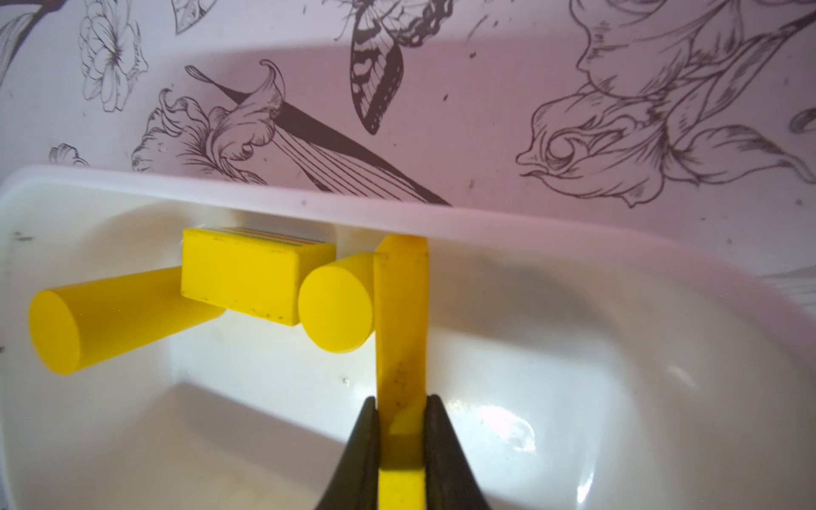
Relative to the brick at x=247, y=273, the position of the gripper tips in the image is lower.
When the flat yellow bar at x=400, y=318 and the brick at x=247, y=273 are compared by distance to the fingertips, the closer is the flat yellow bar.
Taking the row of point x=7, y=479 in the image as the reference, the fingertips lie above it.
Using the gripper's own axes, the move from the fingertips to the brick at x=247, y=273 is 6.0 cm to the left, 3.0 cm up and 3.3 cm forward.
